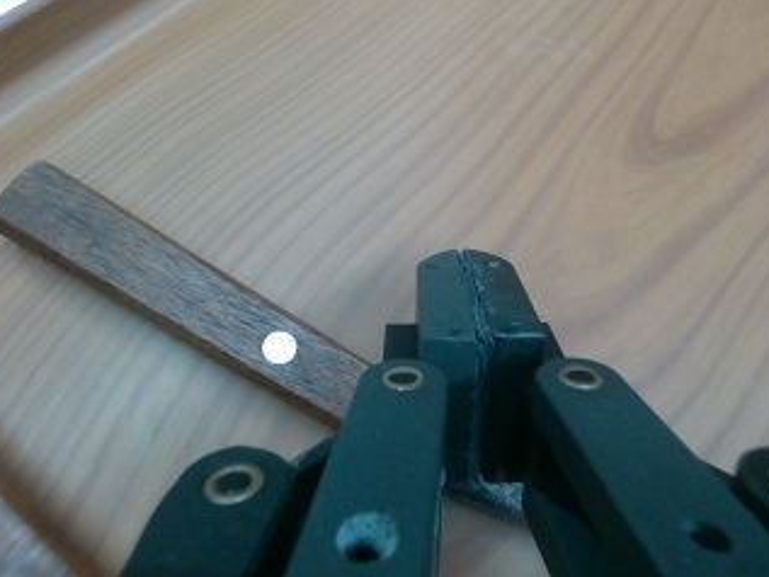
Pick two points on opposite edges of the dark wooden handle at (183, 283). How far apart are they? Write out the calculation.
Real size ≈ 1.4 cm
Edge pixels: (159, 323), (198, 259)
Apparent size = √((198 − 159)² + (323 − 259)²) = 75 px
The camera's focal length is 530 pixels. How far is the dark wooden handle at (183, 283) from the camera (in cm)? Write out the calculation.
Depth = focal length × real size ÷ apparent size = 530 × 1.4 ÷ 75 = 9.9 cm
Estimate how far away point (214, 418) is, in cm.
10.2
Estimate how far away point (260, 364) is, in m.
0.101
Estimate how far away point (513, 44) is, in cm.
14.5
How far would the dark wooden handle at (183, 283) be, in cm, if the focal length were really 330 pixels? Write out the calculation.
Depth = focal length × real size ÷ apparent size = 330 × 1.4 ÷ 75 = 6.2 cm
